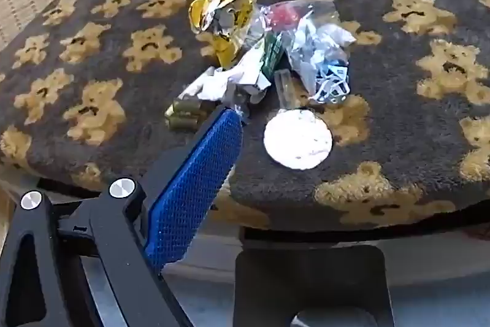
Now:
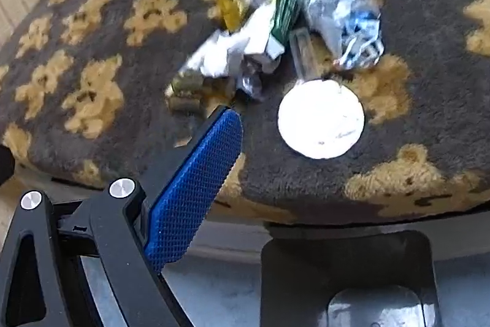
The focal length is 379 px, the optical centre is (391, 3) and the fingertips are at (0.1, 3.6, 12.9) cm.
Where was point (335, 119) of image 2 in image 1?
[308, 141]
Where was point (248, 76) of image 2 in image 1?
[239, 104]
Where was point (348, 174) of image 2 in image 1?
[318, 182]
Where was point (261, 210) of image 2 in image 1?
[243, 213]
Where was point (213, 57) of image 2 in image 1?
[210, 86]
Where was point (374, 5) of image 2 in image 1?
[343, 55]
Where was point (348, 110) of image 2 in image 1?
[319, 134]
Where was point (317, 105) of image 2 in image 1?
[294, 129]
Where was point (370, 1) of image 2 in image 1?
[340, 51]
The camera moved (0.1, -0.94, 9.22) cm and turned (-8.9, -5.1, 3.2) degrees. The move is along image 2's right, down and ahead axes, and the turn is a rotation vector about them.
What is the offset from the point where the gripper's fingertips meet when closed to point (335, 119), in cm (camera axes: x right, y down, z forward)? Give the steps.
Same point in image 1: (308, 141)
Lens distortion: too large to triangulate
Depth ≈ 30.1 cm
Right of the camera ≈ -4.6 cm
Down from the camera ≈ 9.6 cm
From the fingertips = (right, down, depth) - fingertips = (-4.6, 9.6, 30.1) - (0.1, 3.6, 12.9) = (-4.7, 6.0, 17.2) cm
If I closed now, would that point be between the fingertips? no
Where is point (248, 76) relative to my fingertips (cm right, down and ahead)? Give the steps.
Same point in image 1: (239, 104)
Lens distortion: too large to triangulate
Depth ≈ 33.0 cm
Right of the camera ≈ -13.3 cm
Down from the camera ≈ 6.8 cm
From the fingertips = (right, down, depth) - fingertips = (-13.3, 6.8, 33.0) - (0.1, 3.6, 12.9) = (-13.4, 3.2, 20.1) cm
If I closed now, would that point be between the fingertips? no
